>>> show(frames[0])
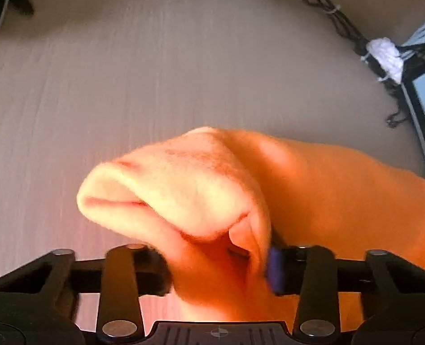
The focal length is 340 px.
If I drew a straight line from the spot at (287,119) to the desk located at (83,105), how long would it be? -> Approx. 6.7 inches.
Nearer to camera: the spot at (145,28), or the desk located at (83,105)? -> The desk located at (83,105).
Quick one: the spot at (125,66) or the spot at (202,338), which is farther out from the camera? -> The spot at (125,66).
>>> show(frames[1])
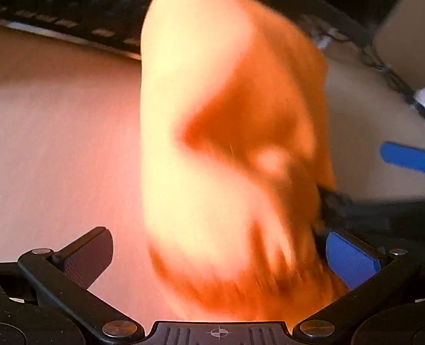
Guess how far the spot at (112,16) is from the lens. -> Approx. 9.3 inches.
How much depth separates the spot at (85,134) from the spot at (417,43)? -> Approx. 11.4 inches.
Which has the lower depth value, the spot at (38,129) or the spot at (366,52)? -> The spot at (38,129).
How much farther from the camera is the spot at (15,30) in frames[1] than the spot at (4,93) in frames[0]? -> 3.0 inches.
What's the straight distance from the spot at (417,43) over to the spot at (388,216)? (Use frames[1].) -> Approx. 20.6 inches.
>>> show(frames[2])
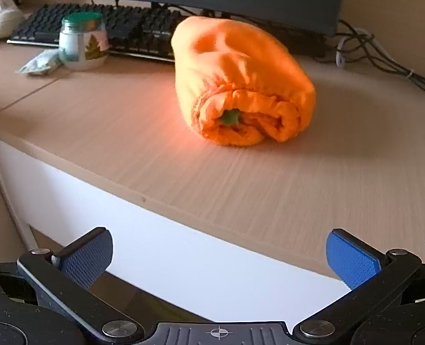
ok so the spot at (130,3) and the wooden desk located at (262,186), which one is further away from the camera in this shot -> The spot at (130,3).
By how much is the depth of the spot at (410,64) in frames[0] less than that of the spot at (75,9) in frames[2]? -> 4.0 inches.
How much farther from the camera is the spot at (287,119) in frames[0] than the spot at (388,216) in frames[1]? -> 5.4 inches.
